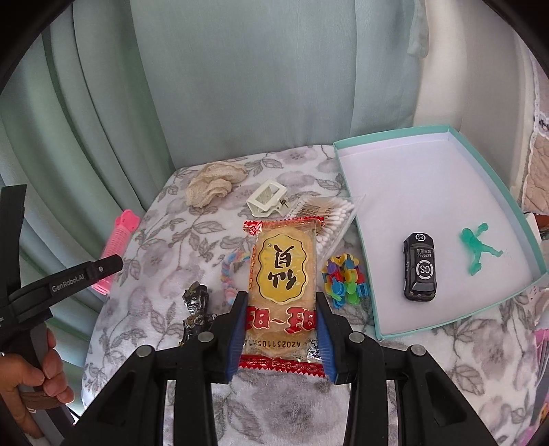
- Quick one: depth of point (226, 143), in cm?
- The depth is 39.2 cm.
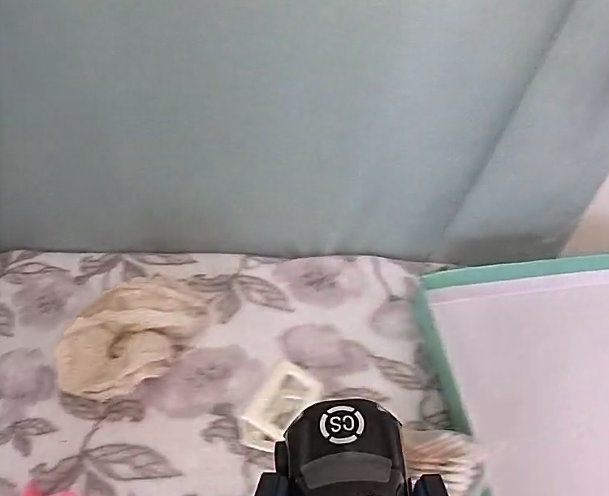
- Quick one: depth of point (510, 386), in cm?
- The depth is 31.6 cm.
